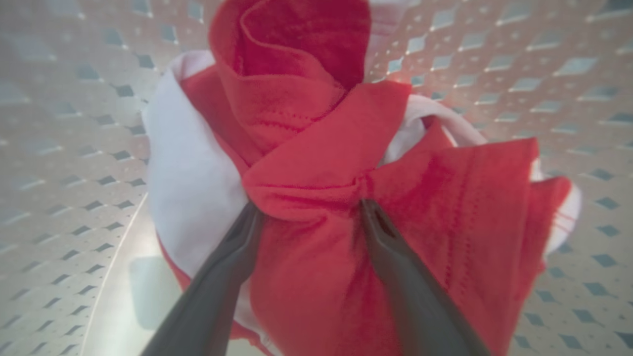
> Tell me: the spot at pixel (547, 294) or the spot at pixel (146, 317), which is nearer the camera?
spot at pixel (547, 294)
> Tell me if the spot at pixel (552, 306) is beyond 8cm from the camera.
yes
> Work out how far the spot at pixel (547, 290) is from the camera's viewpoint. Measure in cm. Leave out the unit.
11.1
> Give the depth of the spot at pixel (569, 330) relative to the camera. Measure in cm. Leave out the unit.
10.2
